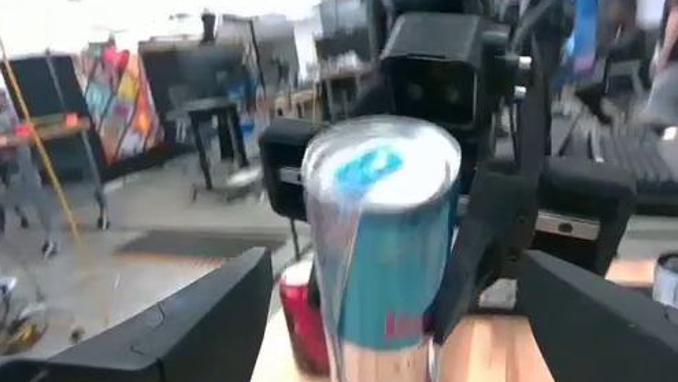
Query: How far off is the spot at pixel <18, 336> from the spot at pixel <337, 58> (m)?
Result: 4.29 metres
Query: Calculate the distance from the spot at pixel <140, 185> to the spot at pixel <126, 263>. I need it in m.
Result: 2.29 metres
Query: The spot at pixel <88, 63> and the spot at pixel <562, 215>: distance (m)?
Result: 5.68 metres
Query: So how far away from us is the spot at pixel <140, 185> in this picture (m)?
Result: 5.34 metres
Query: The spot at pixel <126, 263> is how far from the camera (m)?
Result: 3.28 metres
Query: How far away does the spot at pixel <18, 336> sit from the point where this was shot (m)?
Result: 2.49 metres
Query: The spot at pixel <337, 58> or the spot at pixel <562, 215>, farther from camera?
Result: the spot at pixel <337, 58>
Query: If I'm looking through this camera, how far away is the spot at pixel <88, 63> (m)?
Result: 4.92 metres
